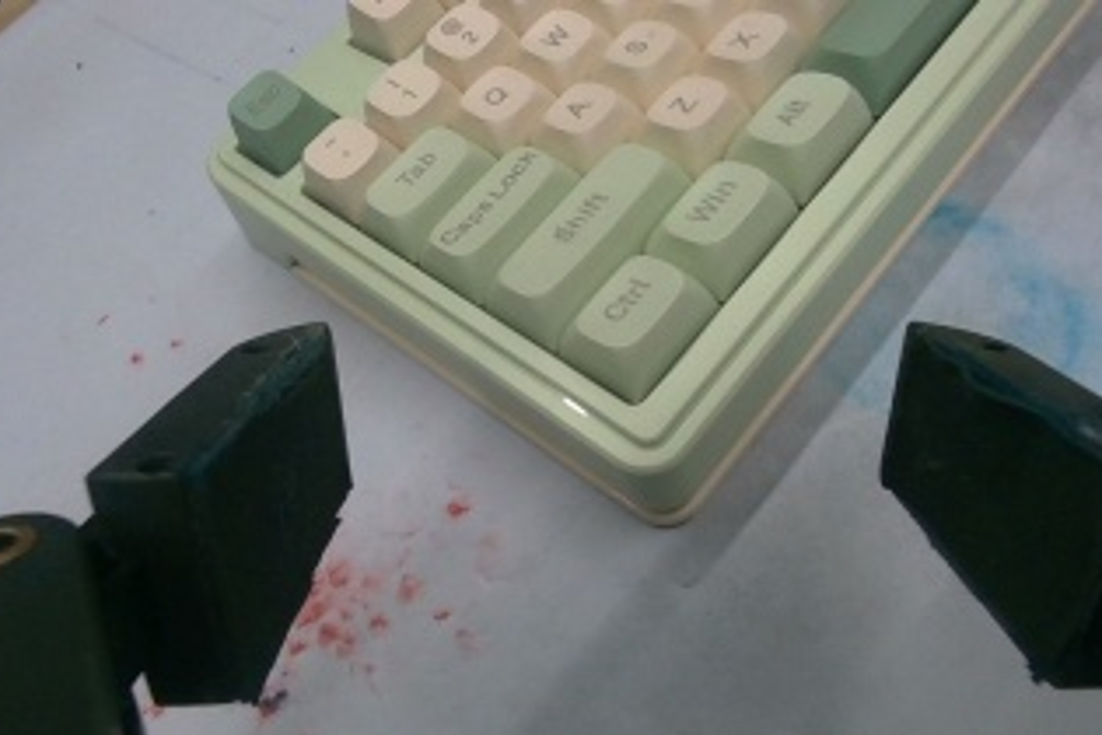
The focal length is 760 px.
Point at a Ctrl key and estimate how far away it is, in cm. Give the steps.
Position in the image: (634, 316)
Opposite edges: (593, 377), (680, 272)
Span in pixels = √((680 - 593)² + (377 - 272)²) = 136 px
Physical span ≈ 2.2 cm
Distance = focal length · physical span / span in pixels = 760 · 2.2 / 136 = 12.3 cm
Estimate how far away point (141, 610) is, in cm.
7.3
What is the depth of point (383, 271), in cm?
15.0
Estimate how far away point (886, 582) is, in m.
0.120
